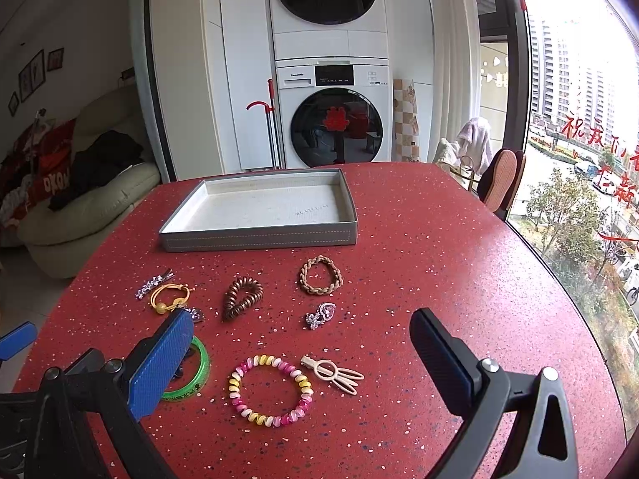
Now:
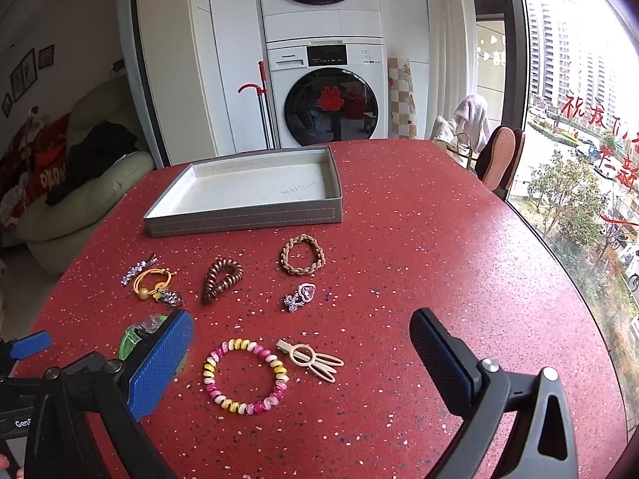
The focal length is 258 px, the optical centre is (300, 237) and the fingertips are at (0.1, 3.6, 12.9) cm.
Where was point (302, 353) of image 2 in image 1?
[325, 368]
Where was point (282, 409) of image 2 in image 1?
[307, 420]
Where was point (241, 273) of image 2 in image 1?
[262, 292]
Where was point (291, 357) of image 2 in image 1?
[316, 372]
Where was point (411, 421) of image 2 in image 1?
[426, 428]
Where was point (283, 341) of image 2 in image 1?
[306, 357]
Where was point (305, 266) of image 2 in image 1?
[324, 286]
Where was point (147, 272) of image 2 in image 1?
[163, 287]
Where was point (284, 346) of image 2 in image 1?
[308, 362]
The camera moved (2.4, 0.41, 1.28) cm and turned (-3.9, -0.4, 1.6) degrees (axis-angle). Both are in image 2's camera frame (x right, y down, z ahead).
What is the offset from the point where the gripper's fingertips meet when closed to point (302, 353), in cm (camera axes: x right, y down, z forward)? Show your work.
Same point in image 1: (325, 368)
Lens distortion: too large to triangulate
Estimated depth ≈ 19.8 cm
Right of the camera ≈ 0.2 cm
Down from the camera ≈ 9.5 cm
Offset = (right, down, depth) − fingertips = (0.2, 9.5, 19.8) − (0.1, 3.6, 12.9) = (0.1, 5.9, 6.9) cm
Between the fingers? no
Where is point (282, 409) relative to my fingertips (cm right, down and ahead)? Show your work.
Same point in image 1: (307, 420)
Lens distortion: too large to triangulate
Estimated depth ≈ 16.0 cm
Right of the camera ≈ -1.3 cm
Down from the camera ≈ 12.7 cm
Offset = (right, down, depth) − fingertips = (-1.3, 12.7, 16.0) − (0.1, 3.6, 12.9) = (-1.4, 9.1, 3.1) cm
Between the fingers? no
